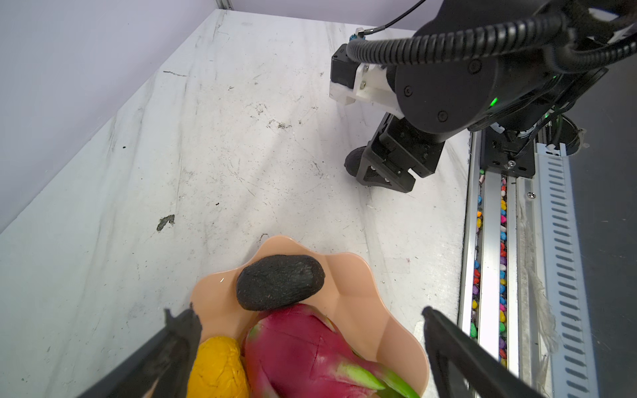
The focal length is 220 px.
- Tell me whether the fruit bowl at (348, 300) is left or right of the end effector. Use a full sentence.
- Relative to the gripper, the fruit bowl at (348, 300) is on the right.
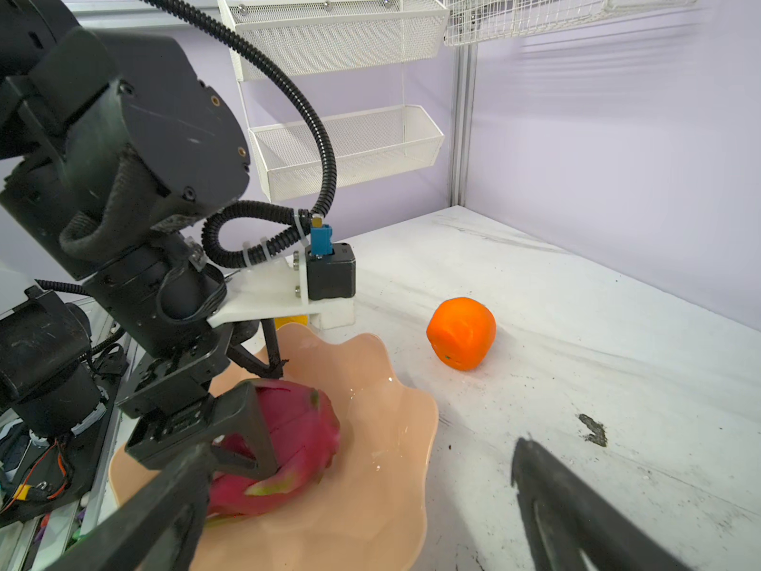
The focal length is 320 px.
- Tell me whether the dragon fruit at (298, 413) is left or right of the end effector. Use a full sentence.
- Relative to the gripper, the dragon fruit at (298, 413) is on the left.
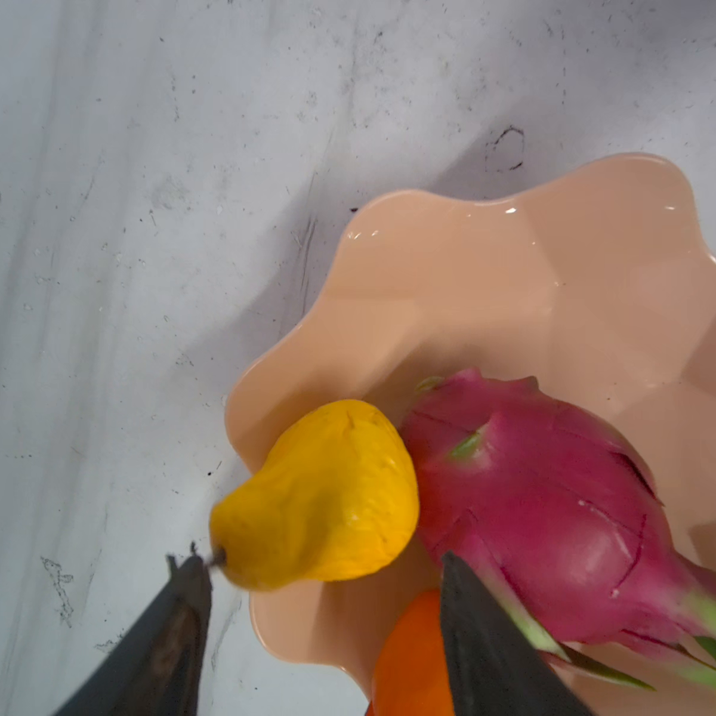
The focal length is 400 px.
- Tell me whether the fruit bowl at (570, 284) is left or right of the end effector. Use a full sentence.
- Relative to the gripper, the fruit bowl at (570, 284) is on the right.
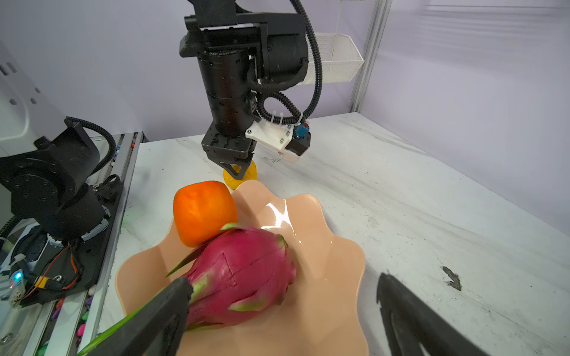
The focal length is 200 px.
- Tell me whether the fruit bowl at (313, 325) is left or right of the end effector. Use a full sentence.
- Relative to the gripper, the fruit bowl at (313, 325) is on the right.
